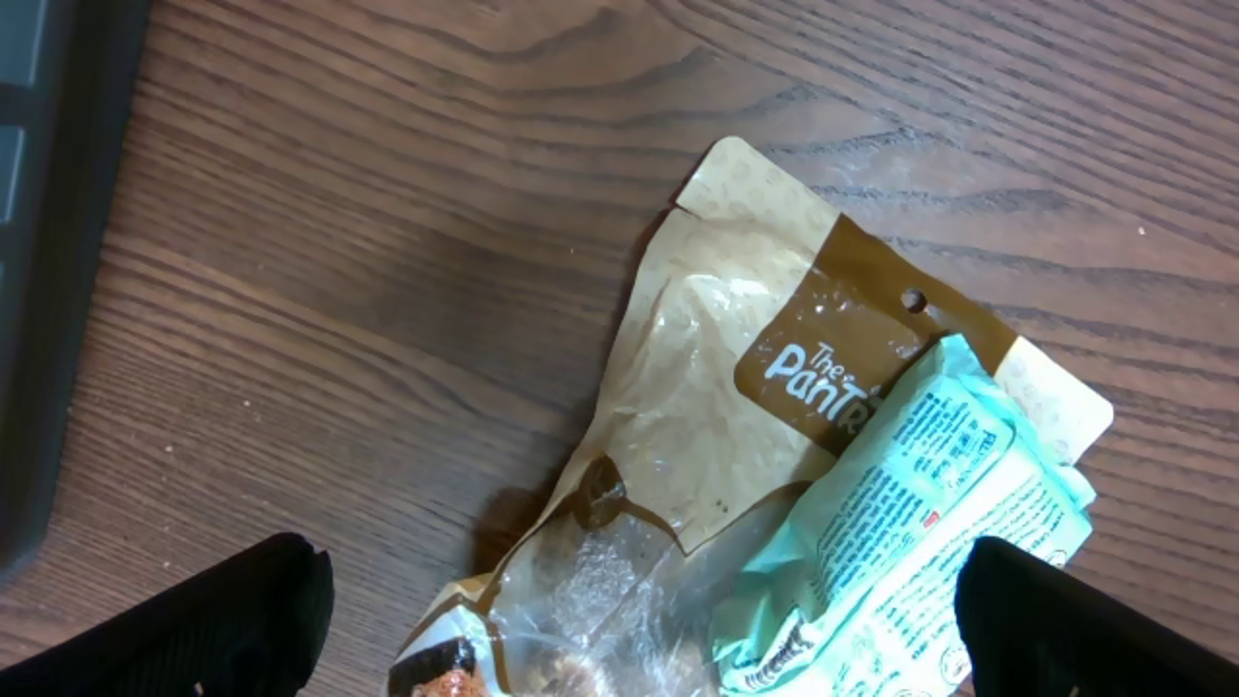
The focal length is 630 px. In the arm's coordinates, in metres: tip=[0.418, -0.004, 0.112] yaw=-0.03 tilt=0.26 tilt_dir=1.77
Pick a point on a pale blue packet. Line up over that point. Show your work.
Pale blue packet: at (949, 475)
Going straight down, the gripper lands at: (640, 380)
Gap right in the picture ≈ 0.088 m
Gap up in the picture ≈ -0.016 m
Picture right, in the arm's axes = (cos(yaw), sin(yaw)) = (cos(-0.03), sin(-0.03)) = (1.000, -0.030)
Picture up, in the arm's axes = (-sin(yaw), cos(yaw)) = (0.030, 1.000)
Move = gap right × picture right + gap up × picture up = 0.088 × (1.000, -0.030) + (-0.016) × (0.030, 1.000) = (0.088, -0.019) m
New position = tip + move = (0.418, -0.004) + (0.088, -0.019) = (0.506, -0.023) m
Length of the move = √(0.088² + (-0.019)²) = 0.090 m
Lined up to begin with (within 0.02 m)? 0.090 ≥ 0.02, so no
